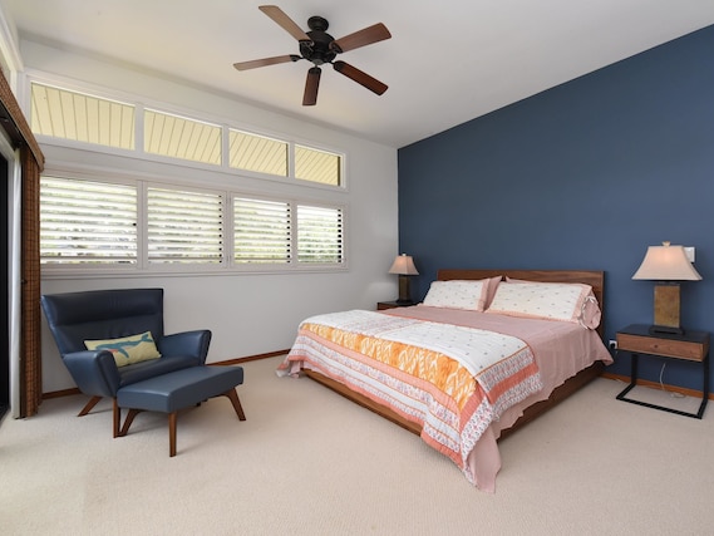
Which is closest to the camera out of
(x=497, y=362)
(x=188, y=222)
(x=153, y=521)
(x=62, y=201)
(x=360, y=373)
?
(x=153, y=521)

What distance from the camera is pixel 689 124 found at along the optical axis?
9.51ft

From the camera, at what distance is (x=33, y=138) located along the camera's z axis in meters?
2.61

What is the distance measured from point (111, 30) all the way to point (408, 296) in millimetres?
4331

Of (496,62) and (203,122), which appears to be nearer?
(496,62)

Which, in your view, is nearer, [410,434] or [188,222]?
[410,434]

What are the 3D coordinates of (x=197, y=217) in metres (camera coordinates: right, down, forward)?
(-1.73, -0.55, 3.89)

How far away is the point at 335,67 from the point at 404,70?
40.1 inches

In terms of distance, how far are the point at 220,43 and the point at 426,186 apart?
3220 millimetres

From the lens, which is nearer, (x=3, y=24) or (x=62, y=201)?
(x=3, y=24)

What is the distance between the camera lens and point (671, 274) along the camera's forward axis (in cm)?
267

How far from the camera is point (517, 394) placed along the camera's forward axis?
2.16 meters

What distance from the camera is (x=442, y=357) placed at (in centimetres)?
217

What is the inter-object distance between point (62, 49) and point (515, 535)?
15.7ft

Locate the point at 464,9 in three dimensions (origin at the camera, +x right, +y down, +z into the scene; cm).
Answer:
(81, -194, 259)

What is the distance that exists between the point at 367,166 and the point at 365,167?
0.12 ft

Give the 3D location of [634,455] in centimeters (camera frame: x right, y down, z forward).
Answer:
(165, 111, 203)

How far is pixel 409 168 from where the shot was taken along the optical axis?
18.1 feet

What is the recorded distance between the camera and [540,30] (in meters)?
2.80

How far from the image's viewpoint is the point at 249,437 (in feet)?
7.81

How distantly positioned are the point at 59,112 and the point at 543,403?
4812 mm

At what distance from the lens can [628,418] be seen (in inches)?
98.4

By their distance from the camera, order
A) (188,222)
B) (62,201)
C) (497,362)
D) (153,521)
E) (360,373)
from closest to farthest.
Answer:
(153,521) < (497,362) < (360,373) < (62,201) < (188,222)
